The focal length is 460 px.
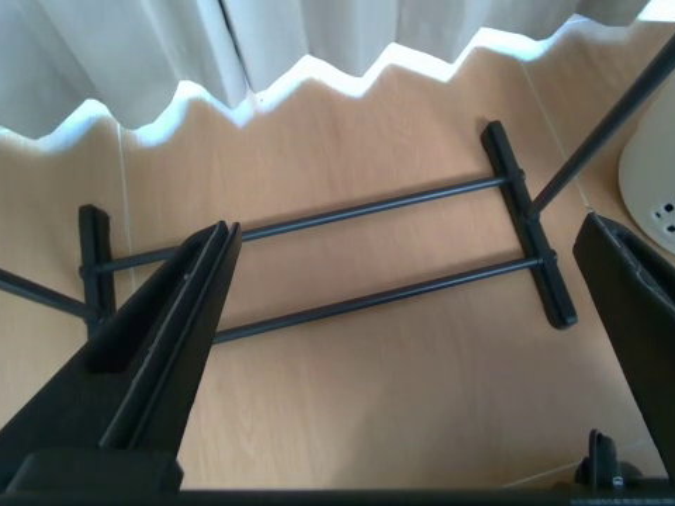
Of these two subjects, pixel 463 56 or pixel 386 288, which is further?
pixel 463 56

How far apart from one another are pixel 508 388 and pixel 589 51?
2.473 ft

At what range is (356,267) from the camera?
2.663ft

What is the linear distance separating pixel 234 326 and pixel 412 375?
1.013 feet

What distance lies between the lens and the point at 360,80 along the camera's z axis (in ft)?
3.10

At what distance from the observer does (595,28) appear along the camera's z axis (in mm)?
972

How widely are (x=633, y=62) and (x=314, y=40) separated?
0.69 metres

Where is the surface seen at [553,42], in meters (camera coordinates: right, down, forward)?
(0.473, -0.462, 0.970)

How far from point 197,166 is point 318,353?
0.42m

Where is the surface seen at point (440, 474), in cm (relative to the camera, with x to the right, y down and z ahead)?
(15.8, 34.0, 69.1)

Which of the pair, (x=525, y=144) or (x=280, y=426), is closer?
(x=280, y=426)

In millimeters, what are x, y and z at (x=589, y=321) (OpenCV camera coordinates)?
(432, 117, 755)

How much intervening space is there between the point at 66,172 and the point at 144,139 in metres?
0.15

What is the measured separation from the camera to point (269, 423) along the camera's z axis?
28.85 inches

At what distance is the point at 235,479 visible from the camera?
0.71m

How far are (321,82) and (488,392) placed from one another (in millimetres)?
677

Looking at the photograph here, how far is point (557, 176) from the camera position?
65.7 centimetres

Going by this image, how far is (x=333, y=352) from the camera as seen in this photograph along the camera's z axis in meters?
0.76

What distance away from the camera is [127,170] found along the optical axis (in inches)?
35.32

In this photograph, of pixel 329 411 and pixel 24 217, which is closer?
pixel 329 411

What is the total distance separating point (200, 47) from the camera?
29.51 inches
